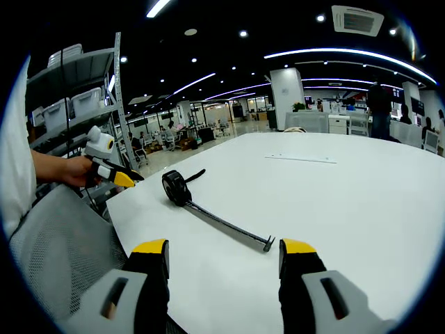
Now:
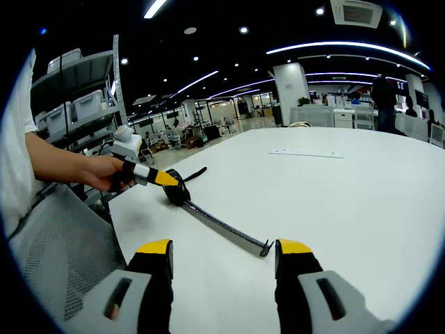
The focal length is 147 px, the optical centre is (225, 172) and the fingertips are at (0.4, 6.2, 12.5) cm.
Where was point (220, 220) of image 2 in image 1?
[222, 219]
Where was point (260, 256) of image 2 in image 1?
[263, 251]
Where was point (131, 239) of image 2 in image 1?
[132, 238]
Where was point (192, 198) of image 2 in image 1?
[193, 199]
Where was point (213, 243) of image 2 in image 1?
[216, 241]
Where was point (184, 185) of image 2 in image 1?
[186, 186]
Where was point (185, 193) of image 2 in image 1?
[187, 194]
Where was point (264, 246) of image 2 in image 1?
[267, 242]
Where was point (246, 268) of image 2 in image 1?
[248, 265]
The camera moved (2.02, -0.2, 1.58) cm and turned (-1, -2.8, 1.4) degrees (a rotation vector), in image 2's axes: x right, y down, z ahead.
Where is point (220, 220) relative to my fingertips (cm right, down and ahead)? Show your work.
In image 1: (222, 219)
Lens distortion: too large to triangulate
Depth ≈ 26.4 cm
Right of the camera ≈ -0.9 cm
Down from the camera ≈ 8.9 cm
Offset = (right, down, depth) - fingertips = (-0.9, 8.9, 26.4) - (0.4, 6.2, 12.5) = (-1.3, 2.7, 13.9) cm
Would the fingertips close on that exact spot? no
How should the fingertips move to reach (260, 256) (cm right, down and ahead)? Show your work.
In image 1: (263, 251)
Lens distortion: too large to triangulate
Depth ≈ 17.9 cm
Right of the camera ≈ 5.0 cm
Down from the camera ≈ 11.8 cm
Offset = (right, down, depth) - fingertips = (5.0, 11.8, 17.9) - (0.4, 6.2, 12.5) = (4.6, 5.6, 5.4) cm
Would the fingertips close on that exact spot? no
